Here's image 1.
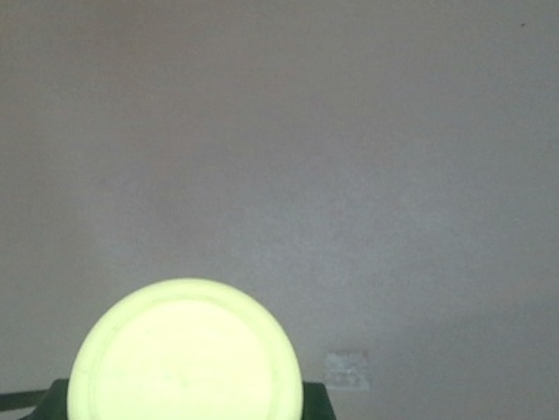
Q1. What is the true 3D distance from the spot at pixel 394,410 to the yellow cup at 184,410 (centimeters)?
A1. The distance from the spot at pixel 394,410 to the yellow cup at 184,410 is 25.4 centimetres.

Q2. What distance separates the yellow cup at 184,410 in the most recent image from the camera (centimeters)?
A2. The estimated depth of the yellow cup at 184,410 in the most recent image from the camera is 11.6 centimetres.

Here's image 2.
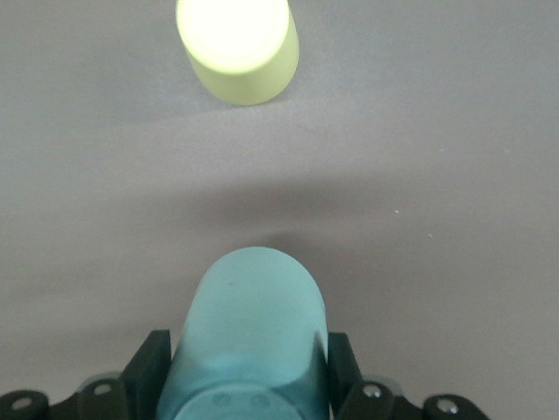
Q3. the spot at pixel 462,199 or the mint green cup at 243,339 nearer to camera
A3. Weighing the spot at pixel 462,199 against the mint green cup at 243,339 for camera distance, the nearer is the mint green cup at 243,339.

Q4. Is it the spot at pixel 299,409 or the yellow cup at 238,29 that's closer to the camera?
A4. Between the spot at pixel 299,409 and the yellow cup at 238,29, the lens is nearest to the spot at pixel 299,409.

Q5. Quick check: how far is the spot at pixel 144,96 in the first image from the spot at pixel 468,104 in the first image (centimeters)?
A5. Between the spot at pixel 144,96 in the first image and the spot at pixel 468,104 in the first image, the distance is 23.1 centimetres.

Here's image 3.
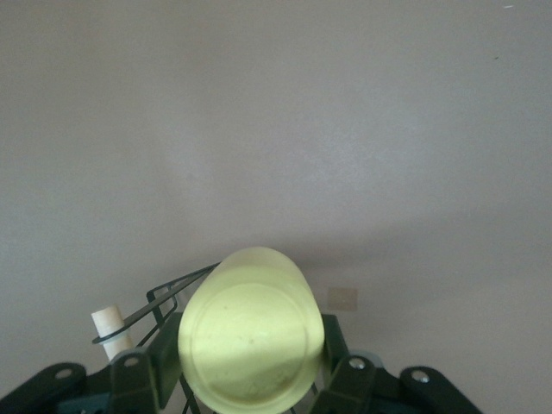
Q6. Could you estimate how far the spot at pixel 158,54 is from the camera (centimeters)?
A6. From where the picture was taken, the spot at pixel 158,54 is about 35.3 centimetres away.

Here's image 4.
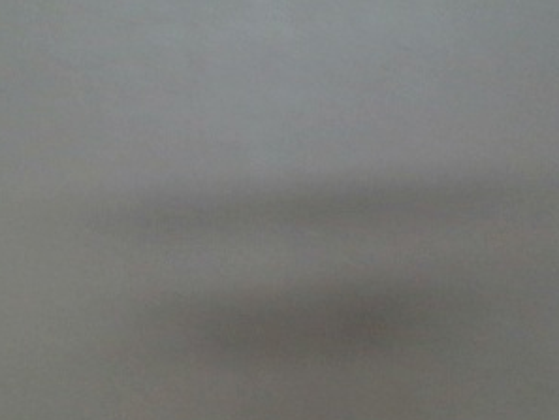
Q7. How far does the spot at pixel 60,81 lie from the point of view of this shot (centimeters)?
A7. The spot at pixel 60,81 sits 51.7 centimetres from the camera.

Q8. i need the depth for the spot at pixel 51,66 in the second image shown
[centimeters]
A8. The spot at pixel 51,66 in the second image shown sits 27.7 centimetres from the camera.

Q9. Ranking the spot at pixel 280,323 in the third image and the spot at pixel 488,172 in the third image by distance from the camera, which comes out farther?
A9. Comparing the spot at pixel 280,323 in the third image with the spot at pixel 488,172 in the third image, the object at greater depth is the spot at pixel 488,172 in the third image.

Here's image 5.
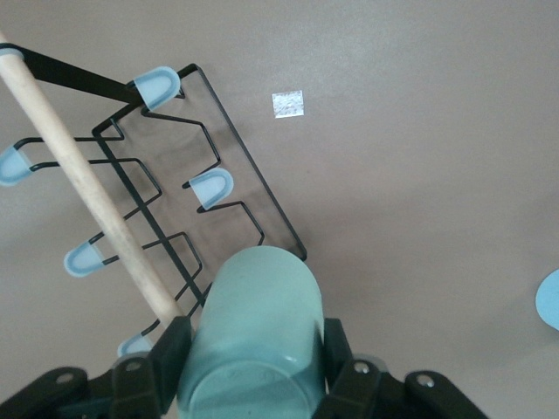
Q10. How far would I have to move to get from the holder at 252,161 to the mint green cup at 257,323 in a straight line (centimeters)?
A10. The holder at 252,161 and the mint green cup at 257,323 sit about 24.1 centimetres from each other.

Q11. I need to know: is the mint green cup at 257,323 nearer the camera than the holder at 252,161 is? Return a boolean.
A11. True

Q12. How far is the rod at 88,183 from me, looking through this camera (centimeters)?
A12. The rod at 88,183 sits 18.8 centimetres from the camera.

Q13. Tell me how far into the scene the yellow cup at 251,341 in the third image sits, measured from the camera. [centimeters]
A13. The distance between the lens and the yellow cup at 251,341 in the third image is 11.7 centimetres.

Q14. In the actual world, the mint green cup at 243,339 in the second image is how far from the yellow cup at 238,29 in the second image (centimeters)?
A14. The mint green cup at 243,339 in the second image and the yellow cup at 238,29 in the second image are 14.8 centimetres apart.

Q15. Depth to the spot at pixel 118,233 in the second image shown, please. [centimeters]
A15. The depth of the spot at pixel 118,233 in the second image shown is 29.8 centimetres.

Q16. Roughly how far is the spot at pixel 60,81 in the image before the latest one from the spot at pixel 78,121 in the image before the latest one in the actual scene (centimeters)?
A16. As the crow flies, the spot at pixel 60,81 in the image before the latest one to the spot at pixel 78,121 in the image before the latest one is 3.0 centimetres.

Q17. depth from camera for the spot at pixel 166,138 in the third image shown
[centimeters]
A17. The z-distance from the camera to the spot at pixel 166,138 in the third image shown is 35.4 centimetres.

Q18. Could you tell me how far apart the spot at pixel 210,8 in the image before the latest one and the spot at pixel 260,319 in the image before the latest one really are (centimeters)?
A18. The actual distance between the spot at pixel 210,8 in the image before the latest one and the spot at pixel 260,319 in the image before the latest one is close to 22.7 centimetres.

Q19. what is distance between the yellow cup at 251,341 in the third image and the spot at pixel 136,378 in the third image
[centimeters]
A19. The actual distance between the yellow cup at 251,341 in the third image and the spot at pixel 136,378 in the third image is close to 3.8 centimetres.

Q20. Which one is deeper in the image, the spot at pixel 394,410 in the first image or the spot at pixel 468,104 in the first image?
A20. Of the spot at pixel 468,104 in the first image and the spot at pixel 394,410 in the first image, the one sitting further away is the spot at pixel 468,104 in the first image.

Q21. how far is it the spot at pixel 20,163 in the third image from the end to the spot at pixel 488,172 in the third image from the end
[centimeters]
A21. Measured in 3D, the distance from the spot at pixel 20,163 in the third image from the end to the spot at pixel 488,172 in the third image from the end is 49.8 centimetres.

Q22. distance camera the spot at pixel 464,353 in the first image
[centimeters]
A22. The spot at pixel 464,353 in the first image has a depth from the camera of 35.1 centimetres.

